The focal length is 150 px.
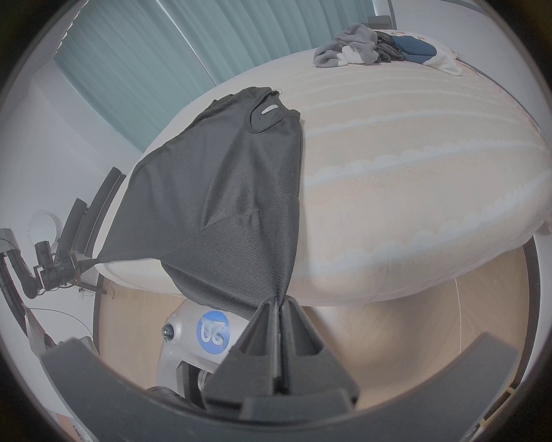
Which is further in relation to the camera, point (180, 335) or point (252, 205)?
point (180, 335)

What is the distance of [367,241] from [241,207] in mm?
114

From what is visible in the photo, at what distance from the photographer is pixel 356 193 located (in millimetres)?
110

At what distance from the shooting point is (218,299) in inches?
4.86

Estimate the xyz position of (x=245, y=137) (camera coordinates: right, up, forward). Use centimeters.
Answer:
(-4.4, 12.3, 20.0)

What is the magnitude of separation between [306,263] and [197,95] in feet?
6.419

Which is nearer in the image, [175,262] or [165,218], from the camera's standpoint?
[175,262]

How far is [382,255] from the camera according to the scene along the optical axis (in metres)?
0.093

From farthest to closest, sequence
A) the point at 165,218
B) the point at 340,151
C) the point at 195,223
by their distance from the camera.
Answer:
the point at 165,218, the point at 195,223, the point at 340,151

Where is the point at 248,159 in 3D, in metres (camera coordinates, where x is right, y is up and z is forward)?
(-0.033, 0.076, 0.173)

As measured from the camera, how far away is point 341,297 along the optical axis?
117mm

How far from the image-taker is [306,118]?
0.599ft

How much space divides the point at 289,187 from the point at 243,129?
0.159m

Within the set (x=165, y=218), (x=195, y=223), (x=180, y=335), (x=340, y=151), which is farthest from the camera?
(x=180, y=335)

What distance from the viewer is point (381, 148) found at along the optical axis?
0.119 metres

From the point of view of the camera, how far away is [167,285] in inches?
7.10

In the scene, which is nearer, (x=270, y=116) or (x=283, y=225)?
(x=283, y=225)

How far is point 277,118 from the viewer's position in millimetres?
191

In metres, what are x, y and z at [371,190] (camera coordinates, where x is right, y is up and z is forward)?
(0.077, 0.025, 0.106)

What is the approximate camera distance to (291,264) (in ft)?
0.340

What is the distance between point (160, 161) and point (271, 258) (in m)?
0.410

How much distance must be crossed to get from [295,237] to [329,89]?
0.945 ft

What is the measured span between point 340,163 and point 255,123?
6.51 inches
